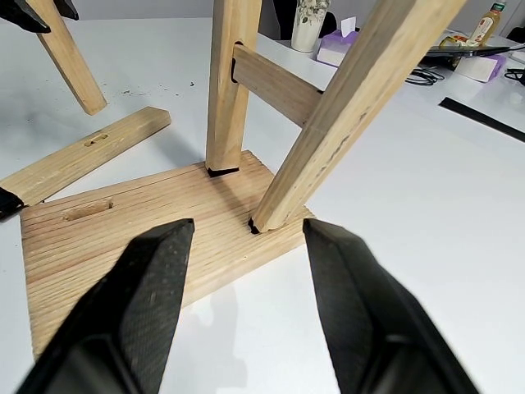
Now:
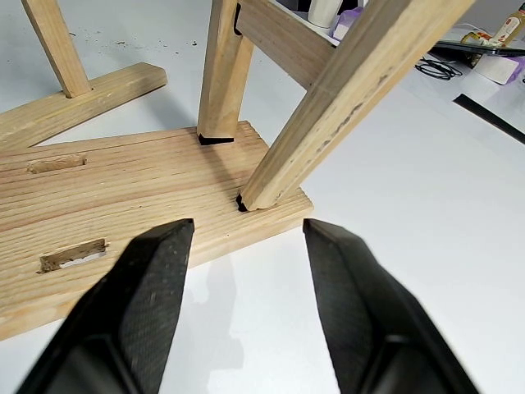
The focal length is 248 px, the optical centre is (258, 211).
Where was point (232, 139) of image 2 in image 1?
[238, 169]
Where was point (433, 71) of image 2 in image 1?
[416, 79]
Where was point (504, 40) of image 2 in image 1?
[480, 40]
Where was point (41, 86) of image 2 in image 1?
[61, 139]
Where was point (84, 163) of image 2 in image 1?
[110, 207]
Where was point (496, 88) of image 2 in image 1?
[479, 86]
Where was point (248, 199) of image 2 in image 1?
[260, 222]
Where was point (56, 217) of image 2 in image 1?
[94, 257]
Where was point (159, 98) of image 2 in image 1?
[165, 138]
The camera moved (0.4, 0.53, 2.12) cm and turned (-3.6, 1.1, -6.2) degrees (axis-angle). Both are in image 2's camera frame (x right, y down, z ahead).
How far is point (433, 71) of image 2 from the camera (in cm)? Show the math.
Same point in image 1: (416, 79)
Lens distortion: small
Without the rotation = (416, 79) rotated by (3.6, -1.1, 6.2) degrees = (429, 78)
Disparity in y = 78 - 71 = 7 px, too small to triangulate
Depth ≈ 55.1 cm
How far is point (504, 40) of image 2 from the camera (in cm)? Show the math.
Same point in image 1: (480, 40)
Lens distortion: too large to triangulate
Depth ≈ 65.3 cm
